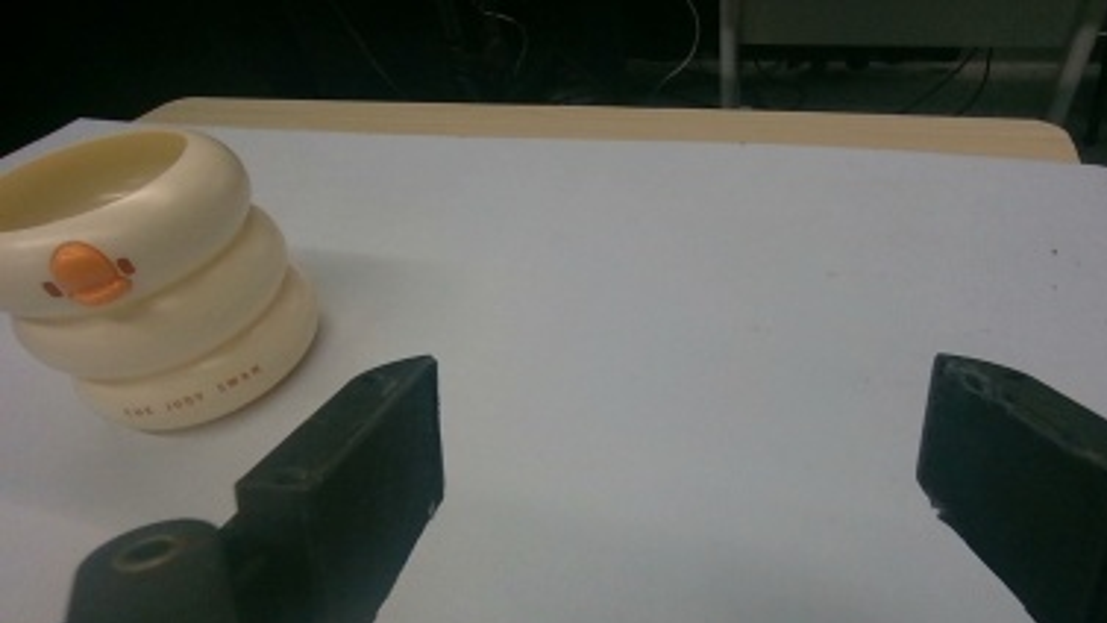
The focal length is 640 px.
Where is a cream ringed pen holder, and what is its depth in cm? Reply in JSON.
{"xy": [157, 298], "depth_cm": 23.1}
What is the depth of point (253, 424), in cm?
27.1
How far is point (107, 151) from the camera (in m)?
0.267
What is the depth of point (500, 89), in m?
1.851
